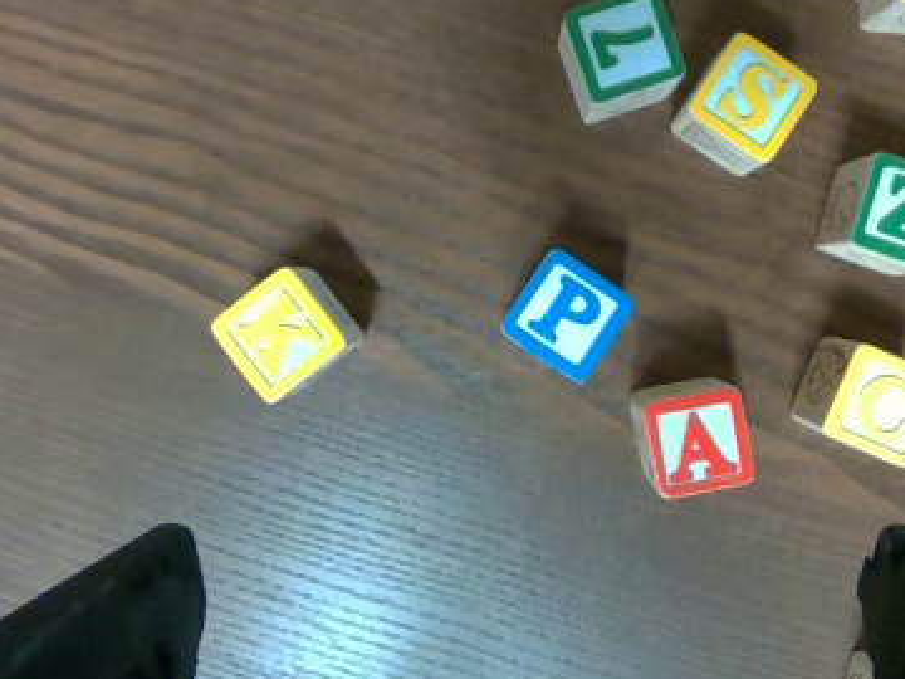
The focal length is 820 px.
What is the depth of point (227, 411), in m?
0.27
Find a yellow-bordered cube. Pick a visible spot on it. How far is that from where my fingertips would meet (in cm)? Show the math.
Where the fingertips would meet: at (518, 574), depth ≈ 9.5 cm
Yellow-bordered cube: at (740, 111), depth ≈ 24.5 cm
Forward = object depth - fingertip depth = 24.5 - 9.5 = 15.0 cm
Right of the fingertips ≈ 6.5 cm
Down from the fingertips ≈ -8.6 cm
Straight-line distance = sqrt(forward^2 + right^2 + down^2) = sqrt(15.0^2 + 6.5^2 + (-8.6)^2) = 18.5 cm
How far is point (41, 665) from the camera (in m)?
0.07
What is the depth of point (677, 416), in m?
0.24
